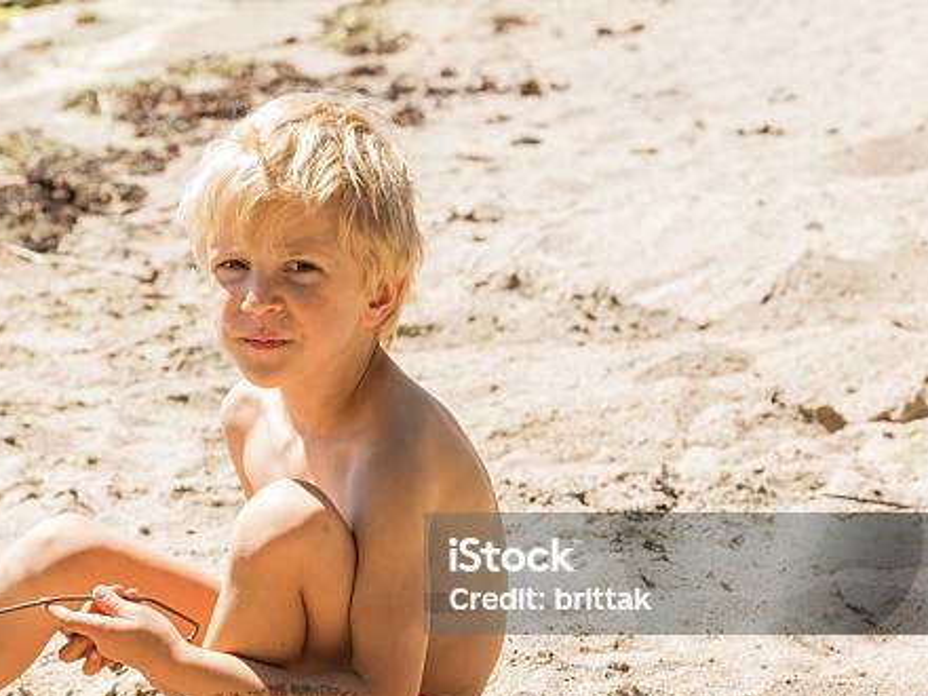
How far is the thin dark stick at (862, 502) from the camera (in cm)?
352.4
